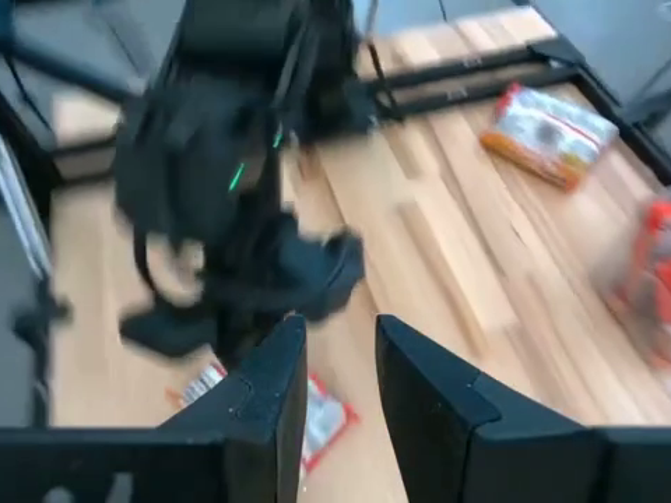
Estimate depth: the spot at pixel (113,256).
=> 49.1 centimeters
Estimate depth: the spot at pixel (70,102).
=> 60.9 centimeters
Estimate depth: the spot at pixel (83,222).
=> 51.3 centimeters
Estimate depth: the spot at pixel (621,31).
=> 214.6 centimeters
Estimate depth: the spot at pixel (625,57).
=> 204.9 centimeters
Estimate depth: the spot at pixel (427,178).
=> 56.9 centimeters
